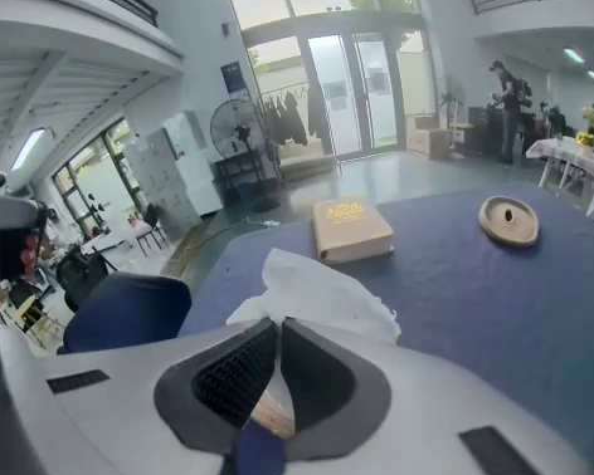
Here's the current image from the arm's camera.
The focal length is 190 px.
camera-to-spot at (178, 295) distance - 0.59 m
camera-to-spot at (161, 169) distance - 2.49 m
camera-to-spot at (215, 207) distance - 2.94 m
